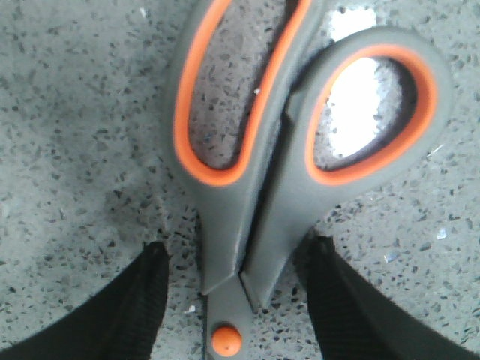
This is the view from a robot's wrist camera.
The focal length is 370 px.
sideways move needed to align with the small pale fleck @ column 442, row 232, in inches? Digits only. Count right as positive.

2.6

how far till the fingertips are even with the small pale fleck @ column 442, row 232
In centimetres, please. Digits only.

0.9

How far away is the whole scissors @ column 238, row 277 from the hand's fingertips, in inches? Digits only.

0.3

